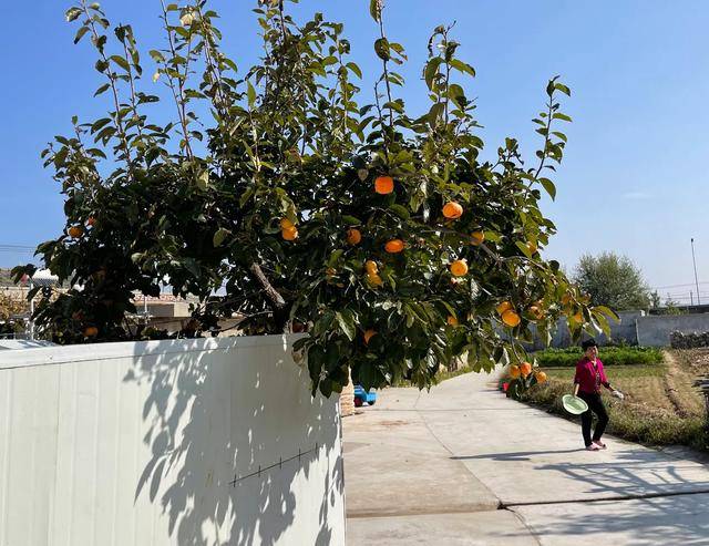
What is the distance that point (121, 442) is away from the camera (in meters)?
2.08

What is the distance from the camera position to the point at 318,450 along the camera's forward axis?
3.68m

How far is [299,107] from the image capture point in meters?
3.59

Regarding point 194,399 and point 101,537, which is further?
point 194,399

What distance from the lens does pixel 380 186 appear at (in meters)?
2.58

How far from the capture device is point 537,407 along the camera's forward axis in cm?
1323

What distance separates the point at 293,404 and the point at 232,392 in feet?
2.08

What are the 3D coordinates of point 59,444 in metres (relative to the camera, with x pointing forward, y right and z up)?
(1.78, -0.85, -0.50)

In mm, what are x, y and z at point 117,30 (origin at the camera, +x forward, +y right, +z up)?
(2828, -1085, 1113)

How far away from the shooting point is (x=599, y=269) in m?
47.6

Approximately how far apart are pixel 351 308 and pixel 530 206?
1.09 m

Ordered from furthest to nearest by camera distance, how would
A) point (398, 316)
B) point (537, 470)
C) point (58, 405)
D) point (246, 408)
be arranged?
point (537, 470) → point (246, 408) → point (398, 316) → point (58, 405)

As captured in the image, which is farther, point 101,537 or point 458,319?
point 458,319

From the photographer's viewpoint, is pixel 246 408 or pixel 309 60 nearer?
pixel 246 408

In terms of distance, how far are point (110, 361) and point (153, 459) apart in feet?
1.39

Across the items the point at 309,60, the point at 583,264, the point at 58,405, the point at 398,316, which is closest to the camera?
the point at 58,405

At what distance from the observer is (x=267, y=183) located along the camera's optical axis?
3080mm

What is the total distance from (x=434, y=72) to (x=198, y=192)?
128 centimetres

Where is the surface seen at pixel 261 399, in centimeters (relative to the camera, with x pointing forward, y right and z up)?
(305, -46, -62)

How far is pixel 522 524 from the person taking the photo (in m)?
5.27

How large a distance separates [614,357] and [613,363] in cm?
25

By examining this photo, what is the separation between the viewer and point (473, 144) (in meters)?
2.93

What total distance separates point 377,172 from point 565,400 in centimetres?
731
